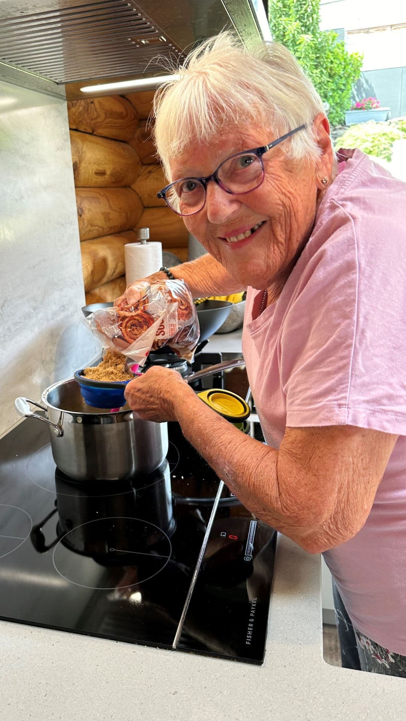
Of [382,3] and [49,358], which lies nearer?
[49,358]

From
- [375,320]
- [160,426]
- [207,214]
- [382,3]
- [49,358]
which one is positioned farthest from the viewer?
[382,3]

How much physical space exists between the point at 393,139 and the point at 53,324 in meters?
1.82

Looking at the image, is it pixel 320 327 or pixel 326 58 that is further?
pixel 326 58

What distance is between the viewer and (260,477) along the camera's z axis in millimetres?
667

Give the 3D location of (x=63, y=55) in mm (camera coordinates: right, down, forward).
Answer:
(-298, -654, 1127)

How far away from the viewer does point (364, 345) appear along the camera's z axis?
0.55m

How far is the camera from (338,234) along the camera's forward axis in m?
0.61

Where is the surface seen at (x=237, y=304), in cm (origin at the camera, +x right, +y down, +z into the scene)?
(14, -22, 212)

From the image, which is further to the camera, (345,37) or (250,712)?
(345,37)

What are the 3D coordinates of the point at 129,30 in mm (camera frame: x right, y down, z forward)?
(-140, -628, 1002)

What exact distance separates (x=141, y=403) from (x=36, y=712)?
469 millimetres

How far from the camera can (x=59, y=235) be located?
1.54 metres

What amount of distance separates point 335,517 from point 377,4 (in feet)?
8.14

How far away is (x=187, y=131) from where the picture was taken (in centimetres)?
67

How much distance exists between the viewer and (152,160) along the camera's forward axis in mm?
2596

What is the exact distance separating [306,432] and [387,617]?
1.28 ft

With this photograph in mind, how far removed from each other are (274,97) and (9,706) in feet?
2.62

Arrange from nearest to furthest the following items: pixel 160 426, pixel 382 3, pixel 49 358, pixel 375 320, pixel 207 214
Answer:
pixel 375 320 < pixel 207 214 < pixel 160 426 < pixel 49 358 < pixel 382 3

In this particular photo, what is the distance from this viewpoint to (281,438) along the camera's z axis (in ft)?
2.61

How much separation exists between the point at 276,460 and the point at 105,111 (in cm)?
190

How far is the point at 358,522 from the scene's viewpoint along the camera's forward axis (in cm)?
64

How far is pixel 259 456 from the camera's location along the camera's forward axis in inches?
27.0
